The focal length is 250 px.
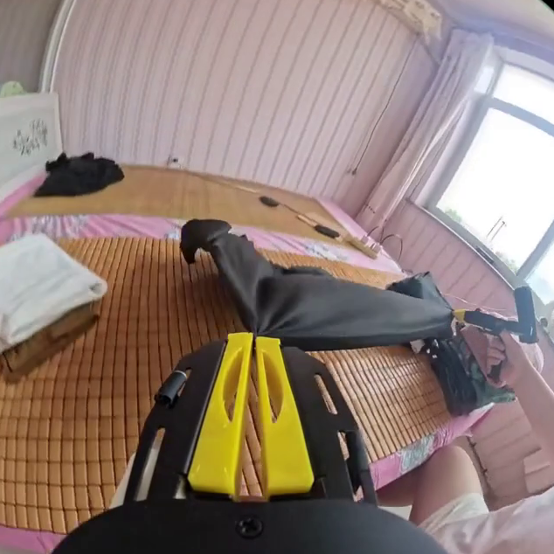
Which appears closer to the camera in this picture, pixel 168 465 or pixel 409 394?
pixel 168 465

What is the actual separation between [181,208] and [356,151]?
1.672 m

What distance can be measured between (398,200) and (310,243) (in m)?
1.349

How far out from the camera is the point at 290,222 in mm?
1437

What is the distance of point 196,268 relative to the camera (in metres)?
0.699

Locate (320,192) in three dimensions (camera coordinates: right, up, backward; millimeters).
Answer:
(394, 776, -2221)

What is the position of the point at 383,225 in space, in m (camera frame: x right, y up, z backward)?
(0.978, 0.512, -2.204)

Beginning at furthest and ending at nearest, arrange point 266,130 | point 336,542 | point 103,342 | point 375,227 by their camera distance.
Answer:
point 375,227
point 266,130
point 103,342
point 336,542

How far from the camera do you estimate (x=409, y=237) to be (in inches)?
83.19

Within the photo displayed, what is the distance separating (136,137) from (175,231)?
1.157m

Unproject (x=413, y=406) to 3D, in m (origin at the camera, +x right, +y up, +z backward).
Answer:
(0.409, -0.351, -0.587)

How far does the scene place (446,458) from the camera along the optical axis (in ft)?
1.459

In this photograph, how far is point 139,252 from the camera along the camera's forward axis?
691 millimetres

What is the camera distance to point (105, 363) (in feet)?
1.214

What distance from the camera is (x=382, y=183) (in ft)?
7.129

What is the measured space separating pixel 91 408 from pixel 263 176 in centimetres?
197.8

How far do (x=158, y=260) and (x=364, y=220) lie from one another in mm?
2099

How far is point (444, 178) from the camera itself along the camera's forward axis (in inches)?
76.31

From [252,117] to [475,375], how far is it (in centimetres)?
197.6

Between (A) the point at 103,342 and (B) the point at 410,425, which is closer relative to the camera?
(A) the point at 103,342

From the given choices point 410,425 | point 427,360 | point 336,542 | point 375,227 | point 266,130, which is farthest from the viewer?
point 375,227

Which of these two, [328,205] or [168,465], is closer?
[168,465]

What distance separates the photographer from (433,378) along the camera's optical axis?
0.727 meters
